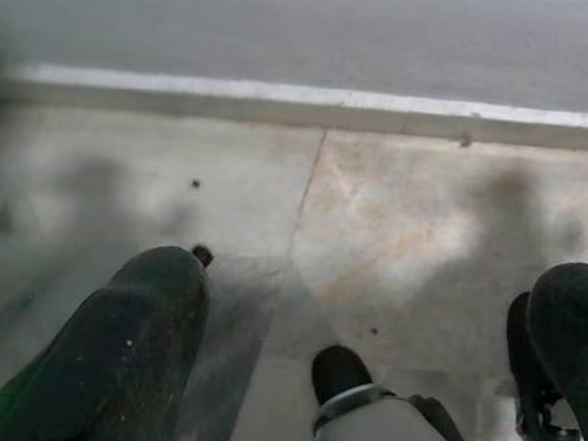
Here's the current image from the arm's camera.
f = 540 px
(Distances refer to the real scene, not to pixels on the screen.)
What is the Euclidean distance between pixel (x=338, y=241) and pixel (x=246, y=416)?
24.1 centimetres
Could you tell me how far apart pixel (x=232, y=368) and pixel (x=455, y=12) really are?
46.7 centimetres
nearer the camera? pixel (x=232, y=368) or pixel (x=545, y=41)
pixel (x=545, y=41)
